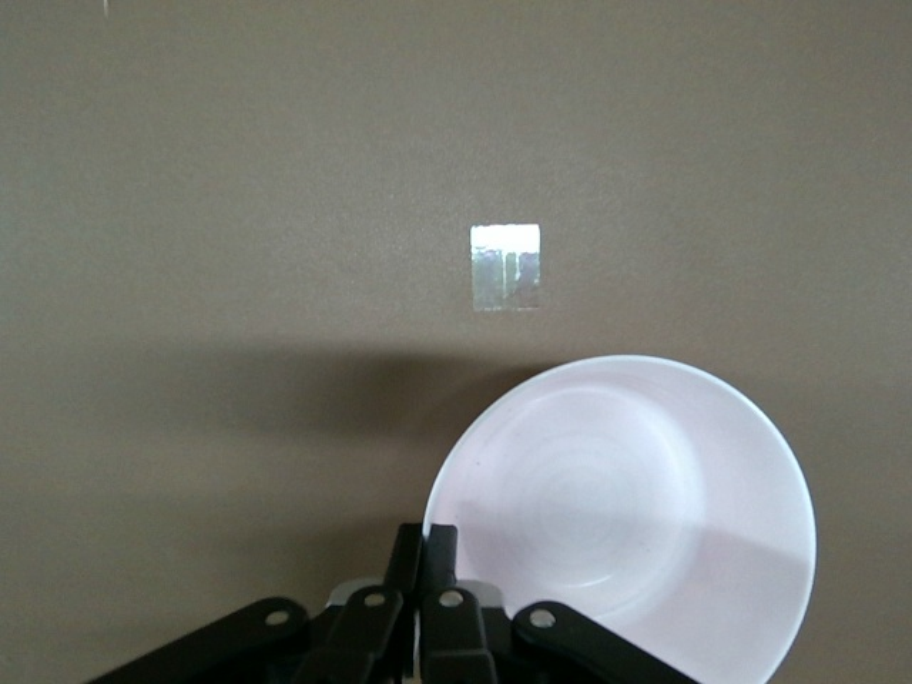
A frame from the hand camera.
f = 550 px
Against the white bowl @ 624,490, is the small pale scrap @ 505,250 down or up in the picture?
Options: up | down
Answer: up
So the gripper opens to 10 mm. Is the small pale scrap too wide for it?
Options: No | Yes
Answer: Yes
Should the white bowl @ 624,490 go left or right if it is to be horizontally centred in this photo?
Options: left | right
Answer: left
